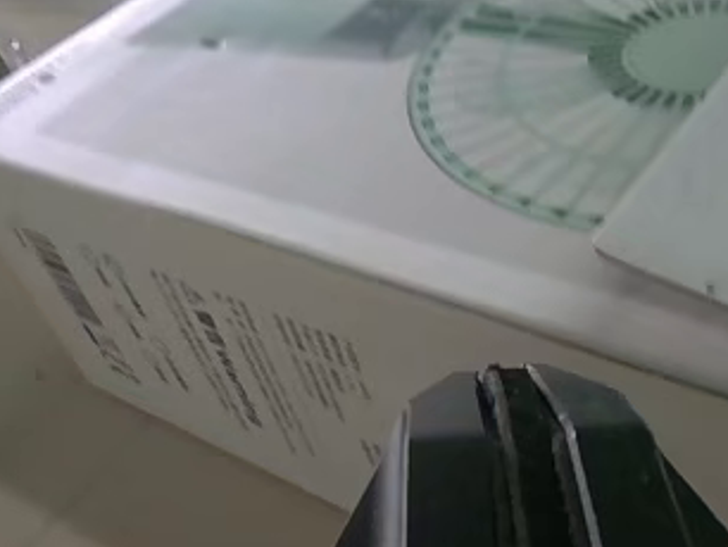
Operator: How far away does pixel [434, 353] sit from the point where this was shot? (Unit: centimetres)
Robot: 14.6 cm
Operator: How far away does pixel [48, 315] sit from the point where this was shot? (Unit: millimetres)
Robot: 250 mm
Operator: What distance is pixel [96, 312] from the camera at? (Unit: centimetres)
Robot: 22.7 cm
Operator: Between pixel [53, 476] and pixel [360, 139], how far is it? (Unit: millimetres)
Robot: 139 mm
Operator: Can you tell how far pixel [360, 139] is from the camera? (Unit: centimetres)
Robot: 17.2 cm
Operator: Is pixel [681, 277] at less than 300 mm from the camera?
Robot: yes
